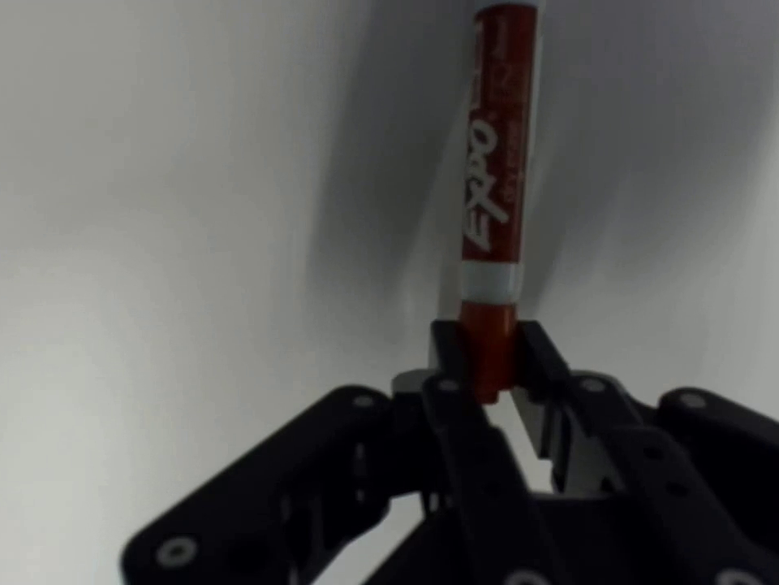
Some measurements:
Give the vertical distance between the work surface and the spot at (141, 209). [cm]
About 0.0 cm

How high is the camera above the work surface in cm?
About 17.3 cm

